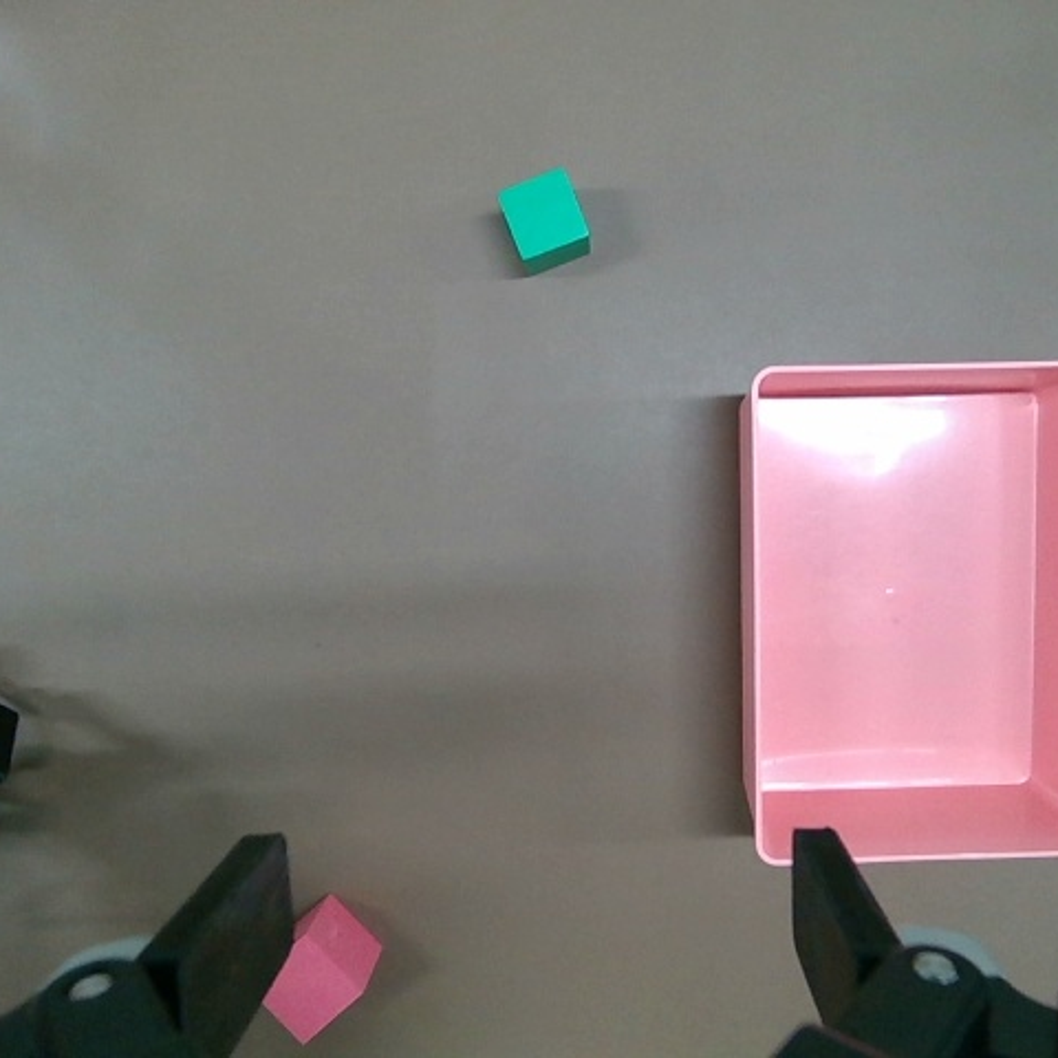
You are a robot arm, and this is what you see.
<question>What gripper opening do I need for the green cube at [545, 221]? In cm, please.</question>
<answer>5.1 cm</answer>
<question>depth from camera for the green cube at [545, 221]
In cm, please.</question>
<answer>57.7 cm</answer>
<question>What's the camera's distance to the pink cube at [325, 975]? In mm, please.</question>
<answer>599 mm</answer>
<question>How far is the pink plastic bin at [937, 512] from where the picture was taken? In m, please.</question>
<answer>0.636 m</answer>
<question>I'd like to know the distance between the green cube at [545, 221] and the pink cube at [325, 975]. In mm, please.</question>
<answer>548 mm</answer>
